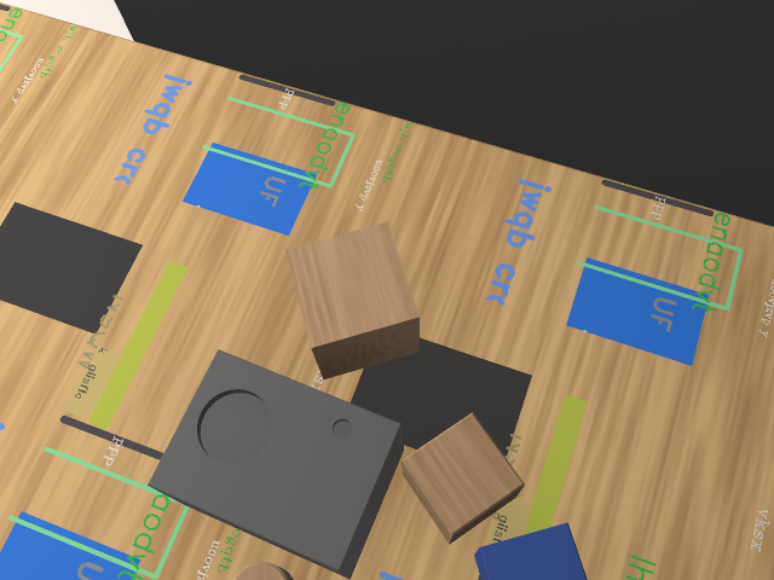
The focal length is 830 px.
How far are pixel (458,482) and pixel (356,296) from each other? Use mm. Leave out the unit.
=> 94
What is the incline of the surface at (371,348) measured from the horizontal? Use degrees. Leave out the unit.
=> 90
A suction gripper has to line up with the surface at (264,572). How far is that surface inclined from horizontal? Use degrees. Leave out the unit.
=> 1
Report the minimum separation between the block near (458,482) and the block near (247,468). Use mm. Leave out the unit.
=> 4
